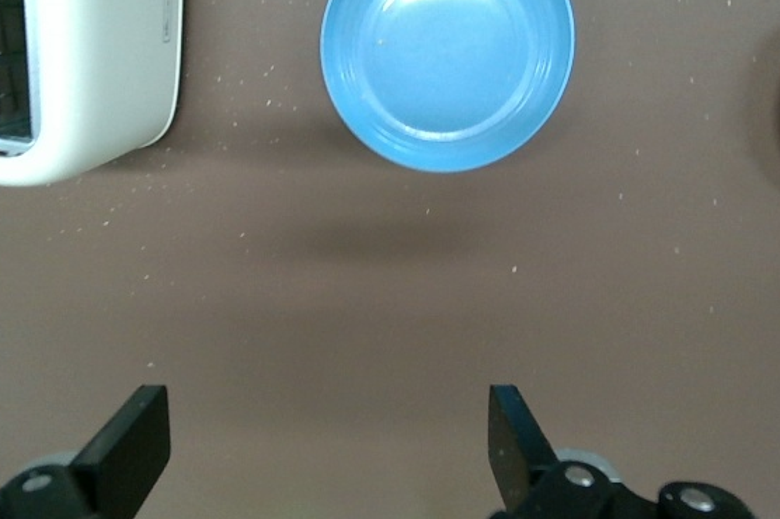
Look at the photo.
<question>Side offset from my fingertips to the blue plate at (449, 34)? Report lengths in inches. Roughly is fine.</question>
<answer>right 3</answer>
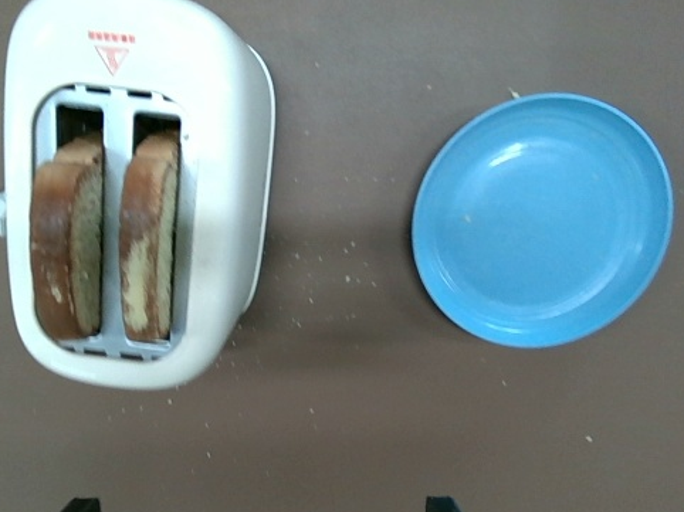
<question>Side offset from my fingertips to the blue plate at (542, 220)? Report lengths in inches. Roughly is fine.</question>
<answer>right 8</answer>
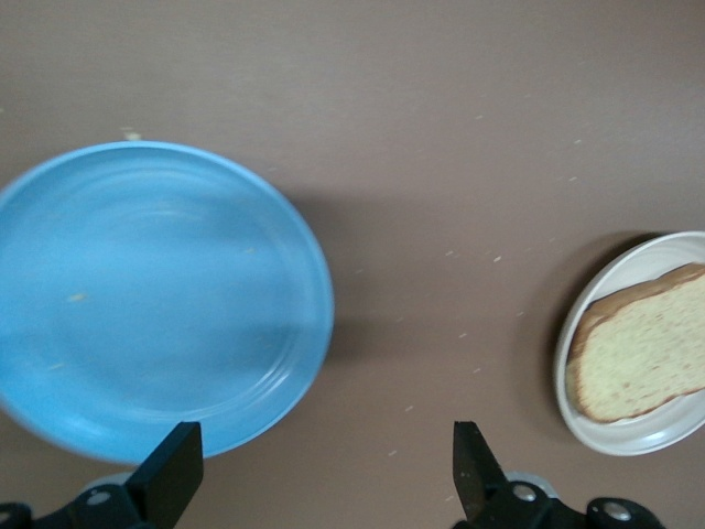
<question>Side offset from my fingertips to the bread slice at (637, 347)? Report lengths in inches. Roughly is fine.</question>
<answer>right 9</answer>
